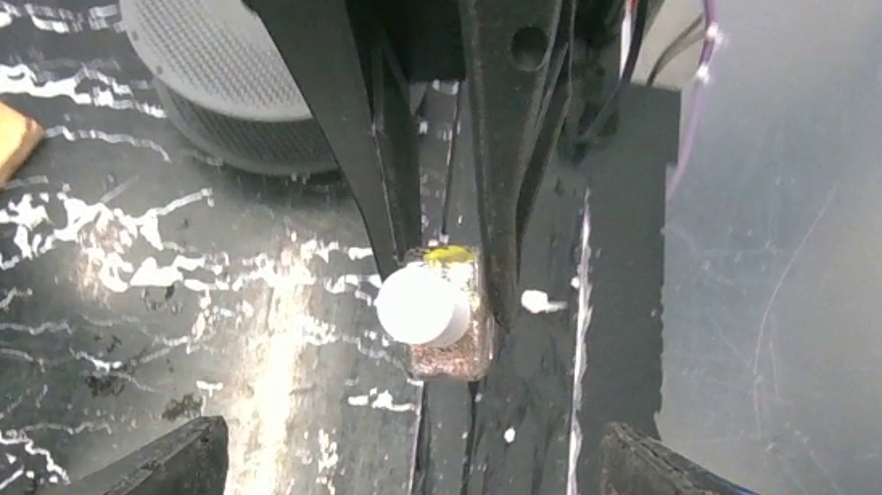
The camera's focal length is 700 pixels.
> Suppose the grey perforated spool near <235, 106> stays put and the white cap near <420, 304> is blown away from it. Would the white cap near <420, 304> drift to the right in the photo?
yes
> As the camera sees it, are both 'the gripper isn't right of the grey perforated spool' and 'the grey perforated spool isn't left of the gripper' true?
no
> If a point cloud filter discards everything nearer than a cutoff distance, which of the white cap near <420, 304> or the grey perforated spool could survive while the other is cut?
the grey perforated spool
> If y grows downward from the top of the photo, does the white cap near <420, 304> have a bigger y than the grey perforated spool?
yes
